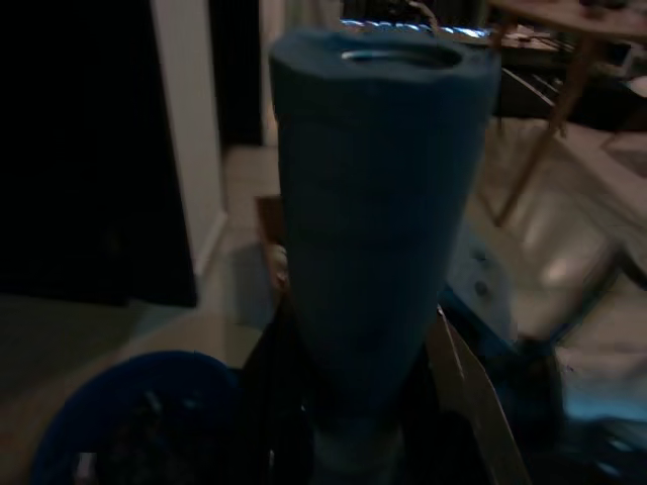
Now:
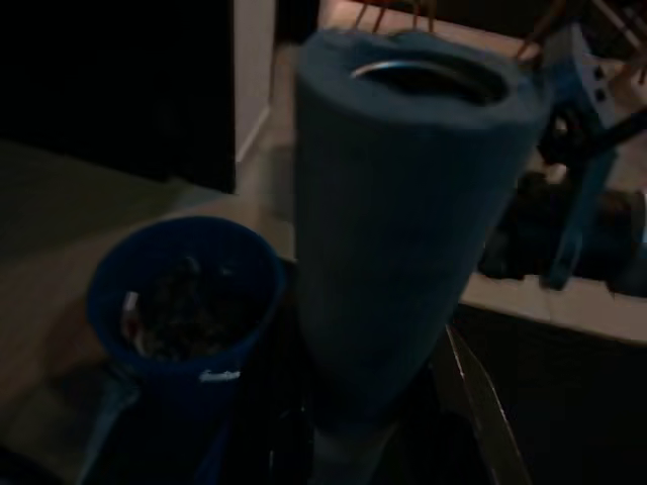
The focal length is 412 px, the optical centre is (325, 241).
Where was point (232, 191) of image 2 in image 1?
[194, 304]
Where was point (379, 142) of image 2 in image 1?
on the gripper
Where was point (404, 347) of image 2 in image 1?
on the gripper
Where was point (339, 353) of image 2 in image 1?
on the gripper
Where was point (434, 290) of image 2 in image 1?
on the gripper
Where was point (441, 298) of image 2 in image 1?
on the gripper
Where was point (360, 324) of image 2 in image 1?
on the gripper
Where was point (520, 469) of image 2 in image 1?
on the gripper
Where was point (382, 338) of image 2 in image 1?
on the gripper
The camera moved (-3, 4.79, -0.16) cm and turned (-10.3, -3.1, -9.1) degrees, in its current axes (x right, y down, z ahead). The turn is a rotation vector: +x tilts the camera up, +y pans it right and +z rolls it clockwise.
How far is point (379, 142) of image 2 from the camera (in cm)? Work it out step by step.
Match in image 1: it moves with the camera, so can't triangulate
Depth ~ 4.8 cm
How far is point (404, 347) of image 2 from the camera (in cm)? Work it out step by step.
Match in image 1: it moves with the camera, so can't triangulate
Depth ~ 6.2 cm
